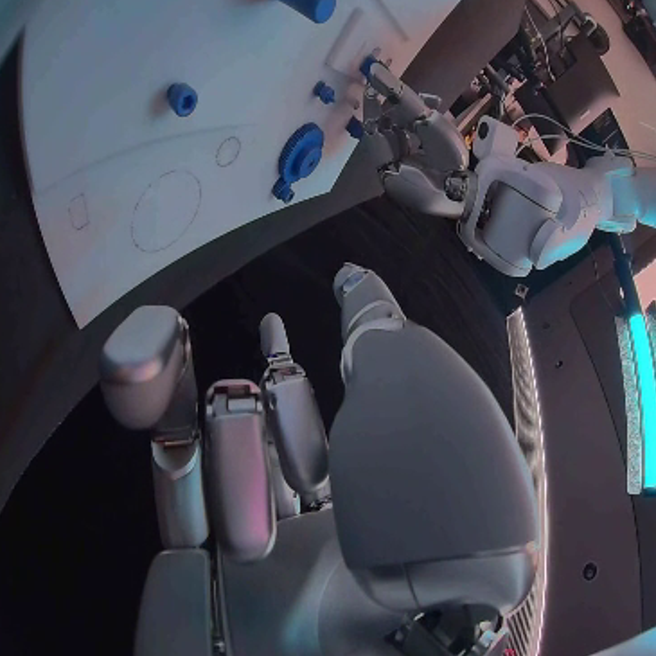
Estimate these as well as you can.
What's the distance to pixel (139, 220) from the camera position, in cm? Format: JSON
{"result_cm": 14.0}

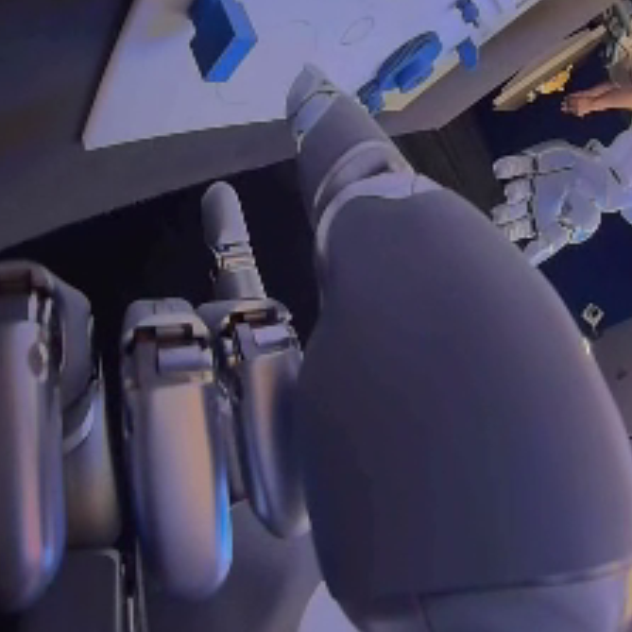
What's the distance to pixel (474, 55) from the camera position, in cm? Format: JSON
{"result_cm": 31.7}

